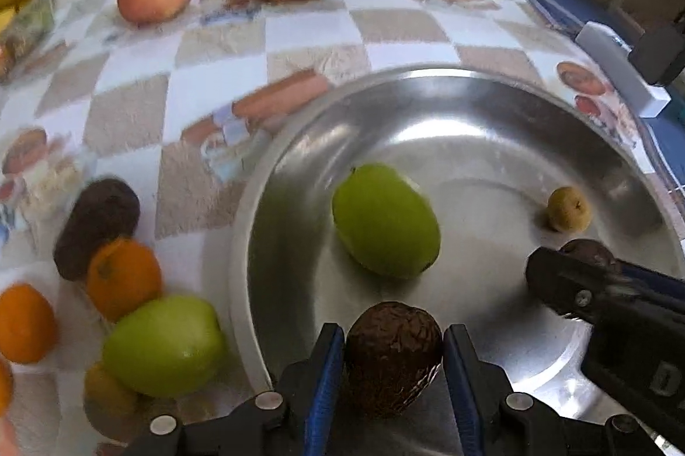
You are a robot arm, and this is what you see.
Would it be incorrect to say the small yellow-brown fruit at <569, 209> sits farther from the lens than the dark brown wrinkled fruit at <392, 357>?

no

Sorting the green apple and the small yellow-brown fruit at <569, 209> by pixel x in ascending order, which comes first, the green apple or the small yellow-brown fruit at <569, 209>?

the green apple

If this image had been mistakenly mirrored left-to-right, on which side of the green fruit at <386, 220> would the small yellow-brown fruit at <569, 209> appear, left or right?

left

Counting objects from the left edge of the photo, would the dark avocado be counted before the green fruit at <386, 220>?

yes

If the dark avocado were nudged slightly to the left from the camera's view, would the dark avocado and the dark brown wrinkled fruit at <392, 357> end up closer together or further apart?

further apart

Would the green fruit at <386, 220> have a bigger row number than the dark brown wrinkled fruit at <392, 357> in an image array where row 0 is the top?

no

